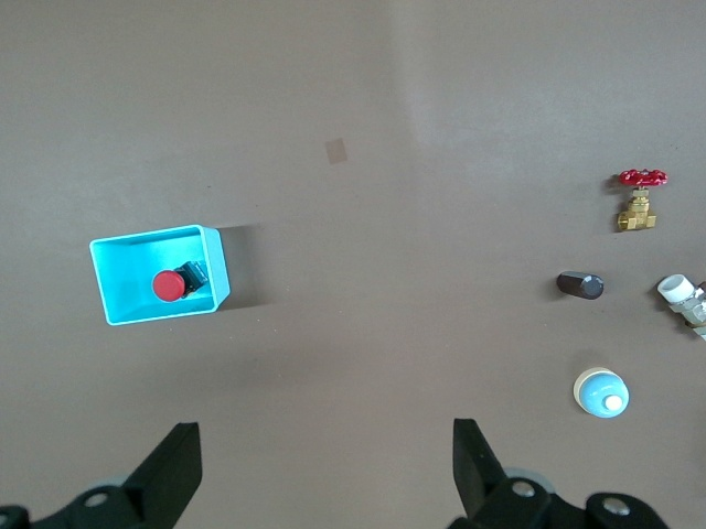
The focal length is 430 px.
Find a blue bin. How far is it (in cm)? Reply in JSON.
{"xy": [128, 261], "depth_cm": 57.8}
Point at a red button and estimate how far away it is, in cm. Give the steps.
Pixel: (168, 285)
Endpoints: (152, 285), (184, 285)
Size in the image = 184 - 152 = 32 px
Actual size ≈ 3.9 cm
Distance = focal length · actual size / size in the image = 430 · 3.9 / 32 = 52.4 cm
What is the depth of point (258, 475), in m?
0.63
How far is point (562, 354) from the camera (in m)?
0.58
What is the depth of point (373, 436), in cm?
60.9
